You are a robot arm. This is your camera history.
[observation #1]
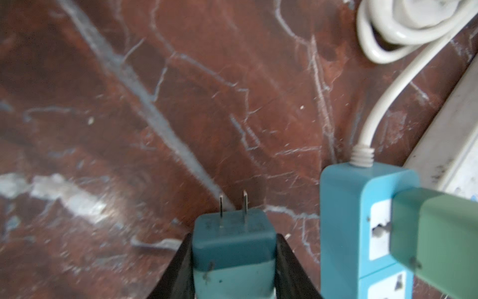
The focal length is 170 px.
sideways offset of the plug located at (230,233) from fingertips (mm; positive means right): -3
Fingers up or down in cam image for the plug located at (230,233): up
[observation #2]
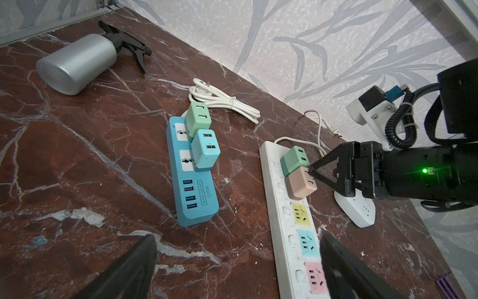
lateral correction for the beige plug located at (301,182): right
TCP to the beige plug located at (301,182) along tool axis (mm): 166
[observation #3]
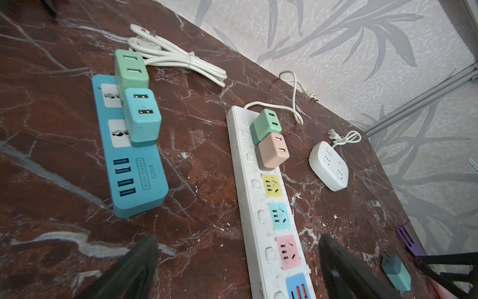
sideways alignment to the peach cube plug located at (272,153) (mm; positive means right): +52
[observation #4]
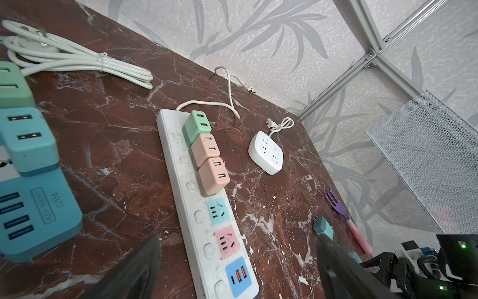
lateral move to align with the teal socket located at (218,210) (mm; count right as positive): -28
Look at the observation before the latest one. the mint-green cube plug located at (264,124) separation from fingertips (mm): 196
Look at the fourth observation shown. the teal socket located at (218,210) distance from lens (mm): 260
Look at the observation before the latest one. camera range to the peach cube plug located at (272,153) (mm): 241
